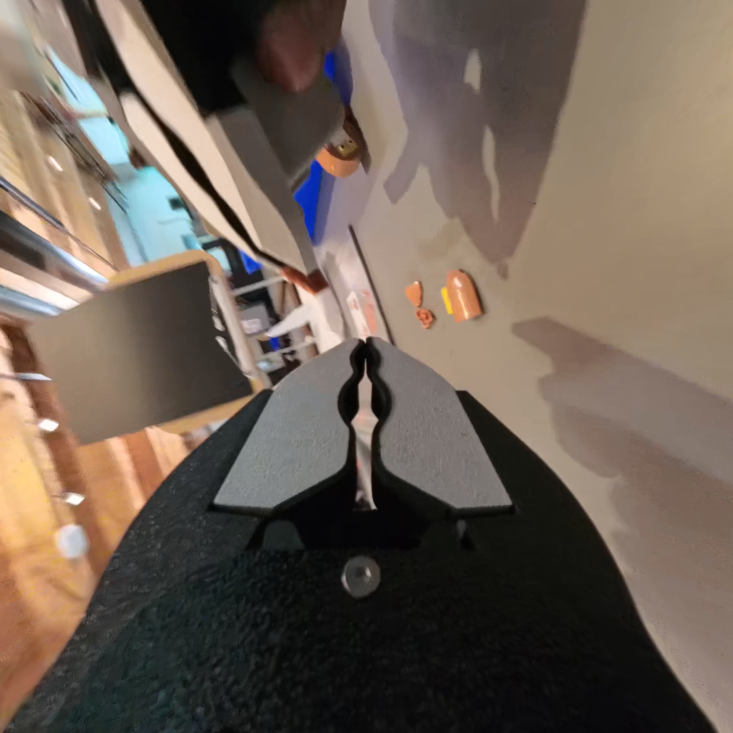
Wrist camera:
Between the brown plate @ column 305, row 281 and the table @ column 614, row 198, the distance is 11.3 centimeters.
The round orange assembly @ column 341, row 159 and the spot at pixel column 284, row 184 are 14.9 centimeters apart.
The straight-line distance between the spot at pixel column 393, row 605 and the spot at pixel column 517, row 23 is 17.7 centimeters.
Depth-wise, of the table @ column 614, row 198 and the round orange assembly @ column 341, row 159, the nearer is the table.
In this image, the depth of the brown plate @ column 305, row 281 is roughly 13.2 centimeters.
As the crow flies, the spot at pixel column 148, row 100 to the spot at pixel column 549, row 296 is 16.6 centimeters.
